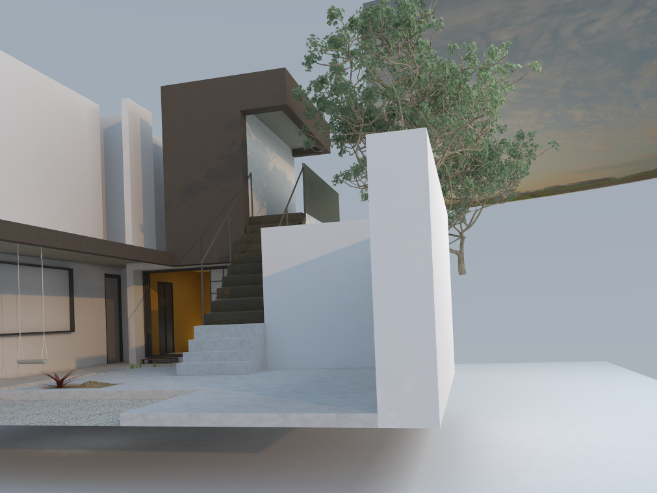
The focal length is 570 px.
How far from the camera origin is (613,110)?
1943 cm

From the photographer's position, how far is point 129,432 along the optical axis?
805 centimetres

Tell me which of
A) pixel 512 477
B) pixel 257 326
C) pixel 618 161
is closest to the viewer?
pixel 512 477

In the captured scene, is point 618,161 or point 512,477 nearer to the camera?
point 512,477

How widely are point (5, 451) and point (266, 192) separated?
753 centimetres

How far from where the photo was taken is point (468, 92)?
922 centimetres

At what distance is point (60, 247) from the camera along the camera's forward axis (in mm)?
8637

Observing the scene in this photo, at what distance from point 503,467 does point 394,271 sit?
2.44 m

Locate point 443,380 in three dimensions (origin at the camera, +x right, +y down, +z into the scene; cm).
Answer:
(106, 123, 519)

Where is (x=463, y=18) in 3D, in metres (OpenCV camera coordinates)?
(5.14, -8.65, 22.85)

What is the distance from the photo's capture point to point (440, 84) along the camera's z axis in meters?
9.83

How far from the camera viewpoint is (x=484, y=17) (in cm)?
2243

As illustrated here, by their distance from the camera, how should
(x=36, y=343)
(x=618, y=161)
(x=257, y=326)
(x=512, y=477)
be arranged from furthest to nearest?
(x=618, y=161) > (x=36, y=343) > (x=257, y=326) > (x=512, y=477)

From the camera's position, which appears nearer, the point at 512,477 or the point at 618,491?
the point at 618,491

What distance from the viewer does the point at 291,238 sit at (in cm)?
905

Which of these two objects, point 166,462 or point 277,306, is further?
point 277,306

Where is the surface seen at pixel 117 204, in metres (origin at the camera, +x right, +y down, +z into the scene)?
(-4.94, -0.97, 13.62)

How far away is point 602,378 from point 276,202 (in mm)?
8221

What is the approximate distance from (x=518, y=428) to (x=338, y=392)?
2.85 metres

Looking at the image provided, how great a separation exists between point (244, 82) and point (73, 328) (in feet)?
19.8

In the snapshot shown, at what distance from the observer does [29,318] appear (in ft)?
34.3

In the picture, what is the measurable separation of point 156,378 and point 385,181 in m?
5.11

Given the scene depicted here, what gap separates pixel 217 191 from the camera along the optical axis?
11798 mm
